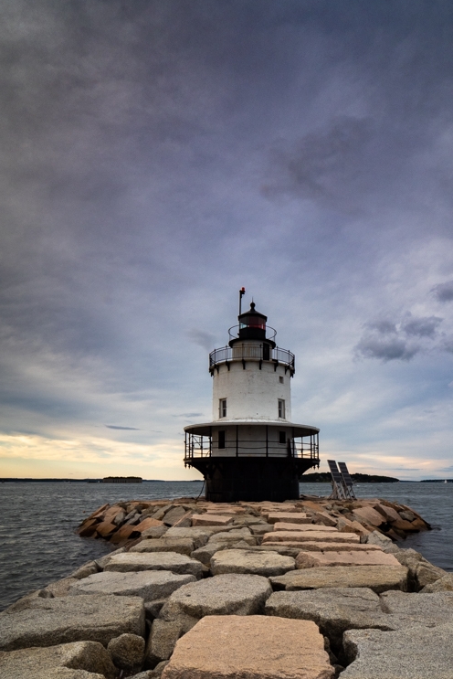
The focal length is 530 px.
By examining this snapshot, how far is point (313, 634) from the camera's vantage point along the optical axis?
3.35 meters

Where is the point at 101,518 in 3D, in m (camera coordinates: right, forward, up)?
(-4.46, 19.68, -6.49)

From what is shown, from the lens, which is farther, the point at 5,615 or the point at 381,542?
the point at 381,542

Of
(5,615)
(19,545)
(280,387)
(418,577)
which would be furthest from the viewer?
(280,387)

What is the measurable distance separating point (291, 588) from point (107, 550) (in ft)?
37.8

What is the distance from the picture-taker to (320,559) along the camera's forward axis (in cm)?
589

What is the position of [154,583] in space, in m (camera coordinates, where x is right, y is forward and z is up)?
(-0.66, 5.10, -2.28)

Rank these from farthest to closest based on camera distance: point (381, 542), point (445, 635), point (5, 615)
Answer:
1. point (381, 542)
2. point (5, 615)
3. point (445, 635)

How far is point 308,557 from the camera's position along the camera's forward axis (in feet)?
19.6

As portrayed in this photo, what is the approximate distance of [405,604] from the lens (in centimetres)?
433

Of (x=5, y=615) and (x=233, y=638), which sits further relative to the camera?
(x=5, y=615)

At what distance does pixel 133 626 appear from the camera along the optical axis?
4.03 meters

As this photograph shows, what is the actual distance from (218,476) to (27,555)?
7079mm

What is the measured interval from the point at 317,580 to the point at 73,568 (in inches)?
362

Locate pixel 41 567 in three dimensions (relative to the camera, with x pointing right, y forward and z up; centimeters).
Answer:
(-433, 1299, -540)

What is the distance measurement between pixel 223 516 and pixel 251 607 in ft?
22.1

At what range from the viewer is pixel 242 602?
420 centimetres

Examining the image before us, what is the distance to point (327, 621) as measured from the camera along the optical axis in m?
3.80

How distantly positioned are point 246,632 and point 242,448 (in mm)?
16262

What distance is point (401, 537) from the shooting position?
18.0 metres

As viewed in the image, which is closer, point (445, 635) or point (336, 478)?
point (445, 635)

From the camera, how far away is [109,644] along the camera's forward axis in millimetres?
3784

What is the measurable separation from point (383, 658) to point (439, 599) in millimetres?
1838
